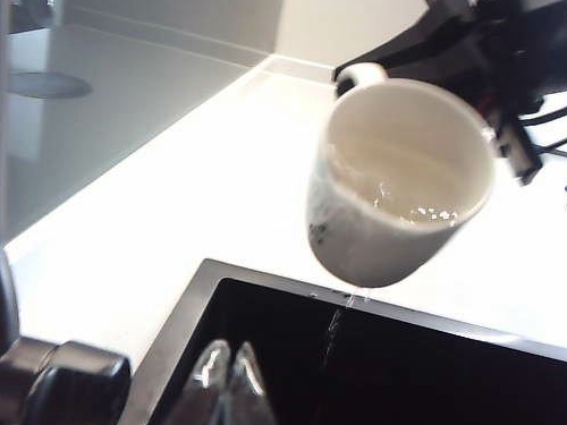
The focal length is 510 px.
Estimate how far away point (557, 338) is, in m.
0.490
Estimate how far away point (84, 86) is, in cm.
45.8
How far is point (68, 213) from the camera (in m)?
0.455
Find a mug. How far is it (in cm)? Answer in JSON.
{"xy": [398, 184], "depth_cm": 27.1}
